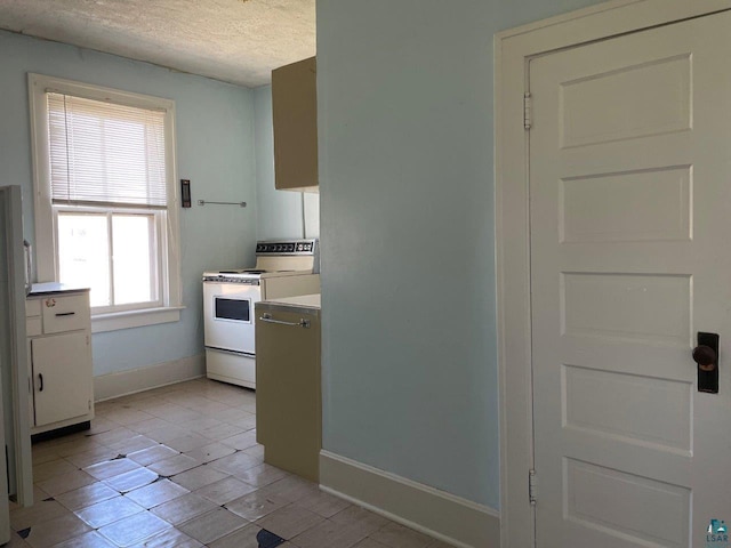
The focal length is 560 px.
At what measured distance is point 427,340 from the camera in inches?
92.9

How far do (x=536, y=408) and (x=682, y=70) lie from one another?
1.20m

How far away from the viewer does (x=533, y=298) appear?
2012 mm

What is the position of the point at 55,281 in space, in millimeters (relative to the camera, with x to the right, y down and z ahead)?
(-2281, 55, 4098)

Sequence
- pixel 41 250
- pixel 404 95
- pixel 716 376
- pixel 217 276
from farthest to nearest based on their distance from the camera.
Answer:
pixel 217 276
pixel 41 250
pixel 404 95
pixel 716 376

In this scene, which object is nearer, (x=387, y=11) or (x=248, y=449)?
(x=387, y=11)

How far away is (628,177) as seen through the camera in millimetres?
1791

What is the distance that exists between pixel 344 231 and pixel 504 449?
121 centimetres

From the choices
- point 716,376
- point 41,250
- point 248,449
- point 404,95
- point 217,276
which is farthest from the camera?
point 217,276

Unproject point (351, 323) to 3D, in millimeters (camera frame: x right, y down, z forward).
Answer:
(-68, 237, 2658)

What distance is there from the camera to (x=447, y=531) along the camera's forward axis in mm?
2307

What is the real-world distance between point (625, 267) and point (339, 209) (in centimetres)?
134

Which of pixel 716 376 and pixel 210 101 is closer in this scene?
pixel 716 376

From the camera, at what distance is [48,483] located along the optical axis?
2.92m

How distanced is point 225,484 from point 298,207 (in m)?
2.84

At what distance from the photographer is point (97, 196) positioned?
170 inches

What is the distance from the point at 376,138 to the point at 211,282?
284cm

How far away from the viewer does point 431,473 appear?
238 centimetres

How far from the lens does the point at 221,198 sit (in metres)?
5.23

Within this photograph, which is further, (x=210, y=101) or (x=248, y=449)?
(x=210, y=101)

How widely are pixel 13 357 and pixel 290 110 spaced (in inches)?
70.1

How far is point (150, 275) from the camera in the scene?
4.80 metres

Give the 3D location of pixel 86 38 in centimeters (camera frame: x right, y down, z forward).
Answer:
(-201, -170, 402)
